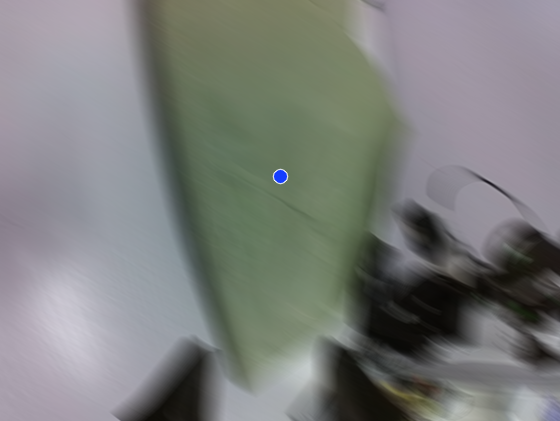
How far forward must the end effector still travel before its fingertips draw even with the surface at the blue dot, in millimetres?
About 134 millimeters.
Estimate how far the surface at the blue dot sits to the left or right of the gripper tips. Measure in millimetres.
Right by 5 millimeters.
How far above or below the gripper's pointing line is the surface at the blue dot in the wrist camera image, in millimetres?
Up by 16 millimeters.
